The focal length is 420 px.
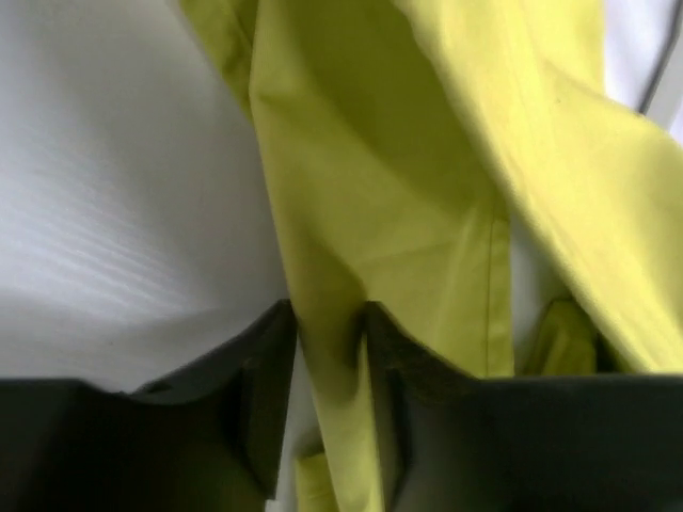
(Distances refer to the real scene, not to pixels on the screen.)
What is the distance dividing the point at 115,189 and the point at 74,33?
1.46 inches

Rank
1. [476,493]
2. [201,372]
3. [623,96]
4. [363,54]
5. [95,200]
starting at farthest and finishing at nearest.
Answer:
[623,96], [363,54], [95,200], [201,372], [476,493]

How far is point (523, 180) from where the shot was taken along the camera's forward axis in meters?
0.156

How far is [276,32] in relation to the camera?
11.7 centimetres

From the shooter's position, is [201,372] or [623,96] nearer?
[201,372]

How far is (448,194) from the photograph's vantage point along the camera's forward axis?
0.544 ft

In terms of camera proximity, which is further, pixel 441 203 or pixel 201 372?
pixel 441 203

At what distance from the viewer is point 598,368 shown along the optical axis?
212mm

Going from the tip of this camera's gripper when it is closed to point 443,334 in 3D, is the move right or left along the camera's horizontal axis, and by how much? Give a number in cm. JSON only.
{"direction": "right", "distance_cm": 4.7}

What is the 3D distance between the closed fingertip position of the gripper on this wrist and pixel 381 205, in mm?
41

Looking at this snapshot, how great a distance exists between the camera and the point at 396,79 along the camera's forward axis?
0.139 metres

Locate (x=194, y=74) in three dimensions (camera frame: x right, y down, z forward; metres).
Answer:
(-0.042, -0.053, 0.116)

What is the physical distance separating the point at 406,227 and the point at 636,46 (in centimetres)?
26.4

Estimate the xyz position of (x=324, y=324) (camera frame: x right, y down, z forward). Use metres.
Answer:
(-0.006, 0.021, 0.139)

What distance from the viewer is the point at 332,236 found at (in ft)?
0.457

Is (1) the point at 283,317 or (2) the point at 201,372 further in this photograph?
(1) the point at 283,317

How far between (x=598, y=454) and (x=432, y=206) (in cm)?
14.0

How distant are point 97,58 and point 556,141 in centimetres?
17.0

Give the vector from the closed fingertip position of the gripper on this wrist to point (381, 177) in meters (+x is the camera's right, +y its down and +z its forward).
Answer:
(0.019, -0.046, 0.000)

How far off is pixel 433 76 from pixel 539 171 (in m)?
0.058

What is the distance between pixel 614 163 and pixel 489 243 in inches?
2.91

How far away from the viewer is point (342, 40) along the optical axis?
0.420 ft

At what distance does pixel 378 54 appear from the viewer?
134 mm

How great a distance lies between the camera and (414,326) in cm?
16.6

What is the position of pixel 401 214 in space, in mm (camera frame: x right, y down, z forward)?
(21, -18, 156)

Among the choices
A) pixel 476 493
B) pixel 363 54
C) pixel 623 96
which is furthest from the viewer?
pixel 623 96

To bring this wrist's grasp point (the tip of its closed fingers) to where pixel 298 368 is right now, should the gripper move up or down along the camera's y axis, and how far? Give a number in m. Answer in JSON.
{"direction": "down", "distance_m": 0.021}
